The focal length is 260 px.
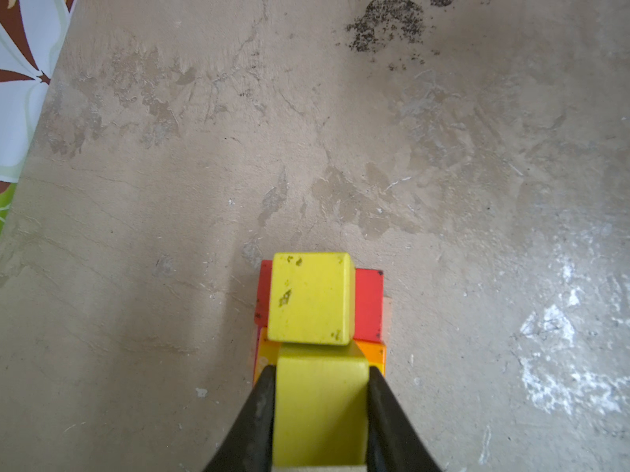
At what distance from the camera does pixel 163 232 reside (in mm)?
205

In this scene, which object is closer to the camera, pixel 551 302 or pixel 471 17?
pixel 551 302

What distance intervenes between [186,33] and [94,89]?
104 mm

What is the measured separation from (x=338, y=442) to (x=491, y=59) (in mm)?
222

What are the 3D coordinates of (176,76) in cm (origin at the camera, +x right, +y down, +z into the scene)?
(-12.3, -13.2, 23.6)

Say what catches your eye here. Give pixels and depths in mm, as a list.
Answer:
- yellow-green block [321, 409]: 81 mm
- yellow cube [310, 298]: 94 mm

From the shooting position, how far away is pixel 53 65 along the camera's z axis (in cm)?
30.6

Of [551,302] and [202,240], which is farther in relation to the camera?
[202,240]

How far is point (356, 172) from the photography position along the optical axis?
0.179 m

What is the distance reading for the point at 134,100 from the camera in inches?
9.52

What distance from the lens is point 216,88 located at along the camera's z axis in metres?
0.223

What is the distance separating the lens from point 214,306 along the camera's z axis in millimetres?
183

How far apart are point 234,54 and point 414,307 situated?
9.24 inches

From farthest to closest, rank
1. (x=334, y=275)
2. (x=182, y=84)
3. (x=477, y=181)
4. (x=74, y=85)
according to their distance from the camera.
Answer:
(x=74, y=85) > (x=182, y=84) > (x=477, y=181) > (x=334, y=275)

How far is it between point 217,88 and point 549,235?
0.254 meters

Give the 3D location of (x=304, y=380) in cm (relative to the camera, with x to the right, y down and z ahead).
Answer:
(-0.3, 4.2, 8.2)

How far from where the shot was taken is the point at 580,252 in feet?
0.462

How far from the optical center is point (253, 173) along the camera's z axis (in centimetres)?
19.8
